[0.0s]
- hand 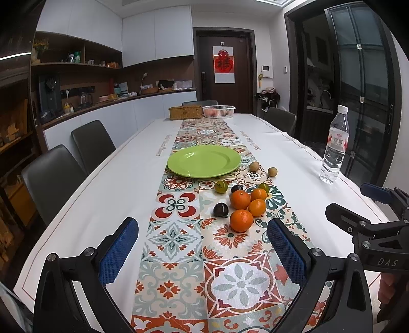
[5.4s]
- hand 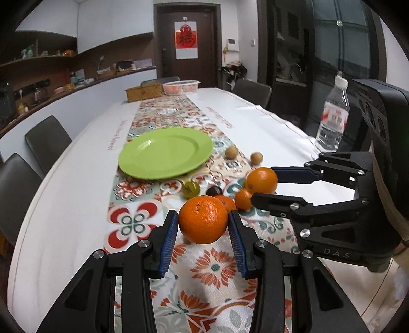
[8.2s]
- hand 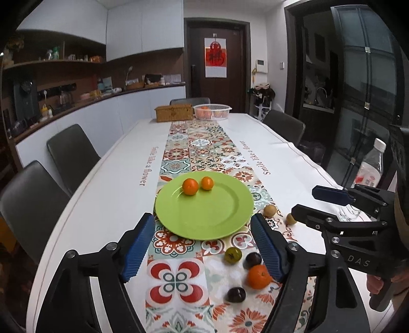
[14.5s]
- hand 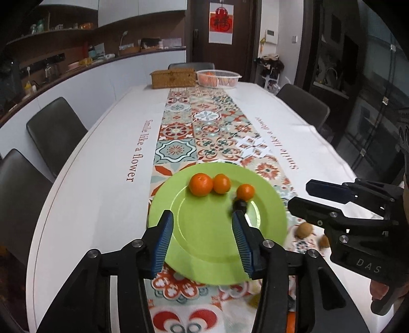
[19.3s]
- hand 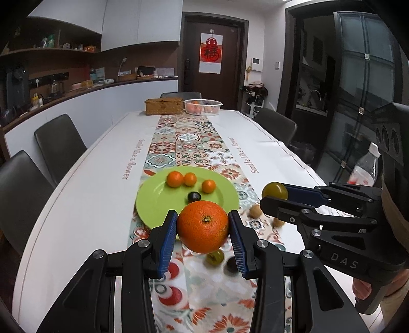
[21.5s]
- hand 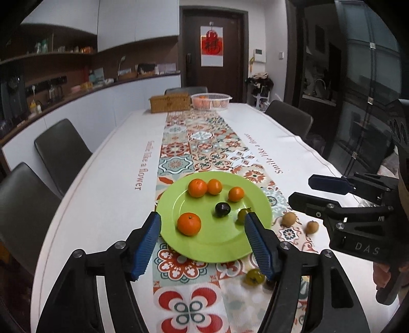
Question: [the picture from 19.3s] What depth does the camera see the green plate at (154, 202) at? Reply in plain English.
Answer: I'd say 32 cm.

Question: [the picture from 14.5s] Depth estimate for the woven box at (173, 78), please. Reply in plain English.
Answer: 75 cm.

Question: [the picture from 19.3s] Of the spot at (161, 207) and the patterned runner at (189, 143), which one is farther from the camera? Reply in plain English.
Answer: The patterned runner at (189, 143) is further away.

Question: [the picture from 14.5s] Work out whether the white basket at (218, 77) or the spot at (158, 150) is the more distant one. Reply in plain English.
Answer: The white basket at (218, 77) sits farther back.

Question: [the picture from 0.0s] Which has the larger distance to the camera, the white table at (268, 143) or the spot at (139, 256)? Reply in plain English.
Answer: The white table at (268, 143), I'd say.

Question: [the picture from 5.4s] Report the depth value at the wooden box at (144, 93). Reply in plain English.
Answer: Roughly 92 cm from the viewpoint.

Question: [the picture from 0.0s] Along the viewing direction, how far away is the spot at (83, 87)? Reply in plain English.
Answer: I'd estimate 122 cm.

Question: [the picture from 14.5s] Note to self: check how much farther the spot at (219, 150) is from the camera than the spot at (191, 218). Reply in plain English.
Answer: 13 cm.

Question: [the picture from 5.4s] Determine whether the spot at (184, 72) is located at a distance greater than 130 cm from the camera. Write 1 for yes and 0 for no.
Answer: 1

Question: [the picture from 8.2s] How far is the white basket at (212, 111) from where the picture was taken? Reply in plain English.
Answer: Estimated at 95 cm.

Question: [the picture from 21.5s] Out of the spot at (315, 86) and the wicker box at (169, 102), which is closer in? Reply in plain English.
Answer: It looks like the wicker box at (169, 102) is nearer.

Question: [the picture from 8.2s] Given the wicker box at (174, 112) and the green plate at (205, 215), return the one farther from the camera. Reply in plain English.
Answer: The wicker box.

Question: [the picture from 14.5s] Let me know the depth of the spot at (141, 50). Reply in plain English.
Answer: I'd say 130 cm.

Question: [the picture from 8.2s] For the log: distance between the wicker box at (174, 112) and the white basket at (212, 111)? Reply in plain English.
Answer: Approximately 26 cm.

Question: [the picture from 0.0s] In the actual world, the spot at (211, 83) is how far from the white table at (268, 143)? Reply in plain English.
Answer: My estimate is 211 cm.

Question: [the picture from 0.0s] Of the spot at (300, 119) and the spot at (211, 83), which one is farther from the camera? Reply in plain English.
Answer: My answer is the spot at (211, 83).

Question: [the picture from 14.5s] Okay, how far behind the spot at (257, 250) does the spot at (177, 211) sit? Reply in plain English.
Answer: by 17 cm

